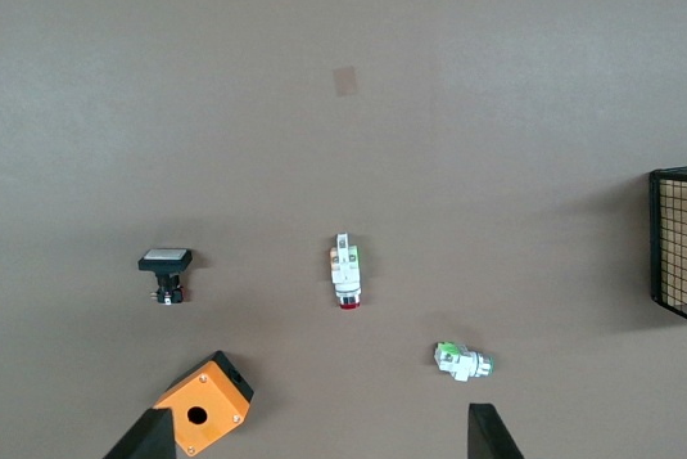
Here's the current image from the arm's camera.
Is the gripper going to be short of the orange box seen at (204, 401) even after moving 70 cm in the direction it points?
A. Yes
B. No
B. No
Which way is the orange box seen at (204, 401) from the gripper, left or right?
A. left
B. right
A. left
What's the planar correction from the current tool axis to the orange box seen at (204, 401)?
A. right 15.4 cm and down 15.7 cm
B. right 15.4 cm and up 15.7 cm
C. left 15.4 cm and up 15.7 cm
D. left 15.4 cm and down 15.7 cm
D. left 15.4 cm and down 15.7 cm
